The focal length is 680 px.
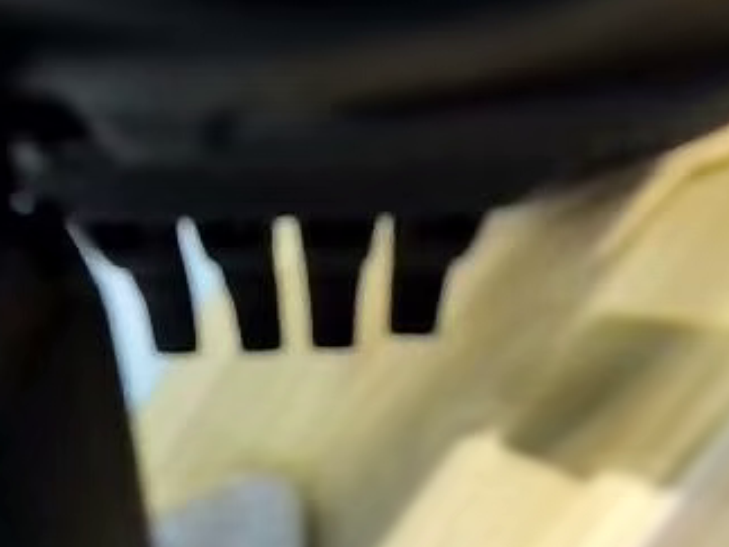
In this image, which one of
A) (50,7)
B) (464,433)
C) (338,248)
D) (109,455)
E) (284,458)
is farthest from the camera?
(284,458)

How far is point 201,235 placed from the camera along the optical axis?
3.90 inches

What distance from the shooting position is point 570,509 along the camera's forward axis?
10.3 centimetres

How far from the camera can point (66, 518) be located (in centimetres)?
6.7

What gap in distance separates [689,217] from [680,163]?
1.4 cm

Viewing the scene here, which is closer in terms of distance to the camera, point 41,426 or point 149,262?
point 41,426

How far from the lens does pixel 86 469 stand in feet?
0.231

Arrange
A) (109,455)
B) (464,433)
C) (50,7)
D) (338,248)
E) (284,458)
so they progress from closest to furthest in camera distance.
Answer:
(50,7) < (109,455) < (338,248) < (464,433) < (284,458)

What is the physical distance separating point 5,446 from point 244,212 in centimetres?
3.3

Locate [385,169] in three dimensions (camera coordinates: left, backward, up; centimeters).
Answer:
(-0.2, -6.4, 0.9)

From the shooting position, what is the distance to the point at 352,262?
104 mm

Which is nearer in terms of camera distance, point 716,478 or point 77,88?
point 77,88

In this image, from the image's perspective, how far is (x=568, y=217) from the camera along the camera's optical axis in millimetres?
158

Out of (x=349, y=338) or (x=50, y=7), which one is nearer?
(x=50, y=7)

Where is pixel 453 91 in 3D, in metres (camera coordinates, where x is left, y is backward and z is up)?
(-0.007, -0.054, 0.014)

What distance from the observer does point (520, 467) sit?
124 mm

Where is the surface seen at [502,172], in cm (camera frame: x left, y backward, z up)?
(-1.3, -6.5, 0.9)

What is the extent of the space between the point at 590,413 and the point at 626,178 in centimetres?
5.3

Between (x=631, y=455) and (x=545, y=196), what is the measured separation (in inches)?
3.55

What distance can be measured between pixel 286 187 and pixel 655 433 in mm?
63

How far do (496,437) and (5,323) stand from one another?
10.3cm

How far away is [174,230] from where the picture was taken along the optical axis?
0.315 feet

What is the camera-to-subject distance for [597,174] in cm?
15.3
